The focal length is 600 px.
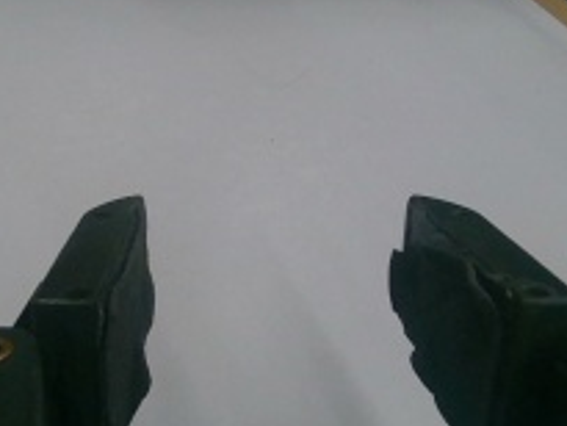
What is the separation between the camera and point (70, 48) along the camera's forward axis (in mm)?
251

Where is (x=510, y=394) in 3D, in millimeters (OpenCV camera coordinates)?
(28, 23, 78)

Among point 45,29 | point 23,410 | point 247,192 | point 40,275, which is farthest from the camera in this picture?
point 45,29

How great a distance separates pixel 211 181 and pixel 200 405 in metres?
0.088

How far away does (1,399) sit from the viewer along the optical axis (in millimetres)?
60

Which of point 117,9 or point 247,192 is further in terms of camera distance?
point 117,9

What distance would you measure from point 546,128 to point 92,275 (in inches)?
12.48

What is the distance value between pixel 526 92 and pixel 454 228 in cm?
29.8

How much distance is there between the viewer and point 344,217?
24.0 centimetres

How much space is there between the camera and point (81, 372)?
0.231 feet

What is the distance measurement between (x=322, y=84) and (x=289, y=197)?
0.273 feet

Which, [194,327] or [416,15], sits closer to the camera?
[194,327]

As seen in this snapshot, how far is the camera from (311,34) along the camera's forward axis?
322mm

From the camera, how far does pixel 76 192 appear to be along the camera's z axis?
0.202m

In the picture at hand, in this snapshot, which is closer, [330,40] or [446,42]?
[330,40]

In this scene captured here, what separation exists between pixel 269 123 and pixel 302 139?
16mm

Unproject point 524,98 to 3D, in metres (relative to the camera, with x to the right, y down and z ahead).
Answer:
(0.135, -0.065, 0.354)

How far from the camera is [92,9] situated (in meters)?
0.274

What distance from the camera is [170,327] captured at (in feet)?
0.598

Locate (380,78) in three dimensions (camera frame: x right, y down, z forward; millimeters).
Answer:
(49, -69, 316)

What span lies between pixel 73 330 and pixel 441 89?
0.292 m

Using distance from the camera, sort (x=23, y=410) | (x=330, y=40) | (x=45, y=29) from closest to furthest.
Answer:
(x=23, y=410) → (x=45, y=29) → (x=330, y=40)

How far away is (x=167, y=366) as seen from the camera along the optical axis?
174 mm
